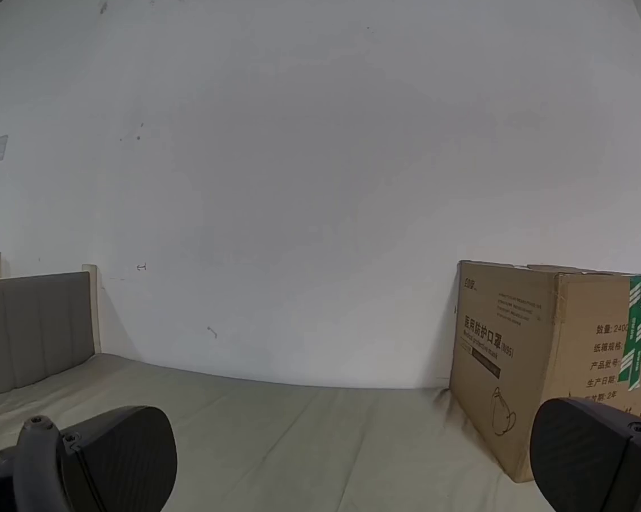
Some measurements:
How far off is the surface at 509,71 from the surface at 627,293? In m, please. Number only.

1.070

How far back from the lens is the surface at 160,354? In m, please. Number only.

1.220

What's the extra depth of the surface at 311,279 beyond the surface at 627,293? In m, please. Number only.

0.680

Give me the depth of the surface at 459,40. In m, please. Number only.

1.083

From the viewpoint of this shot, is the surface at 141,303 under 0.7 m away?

no

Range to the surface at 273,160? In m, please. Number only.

1.166

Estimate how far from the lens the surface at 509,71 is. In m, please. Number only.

1.064

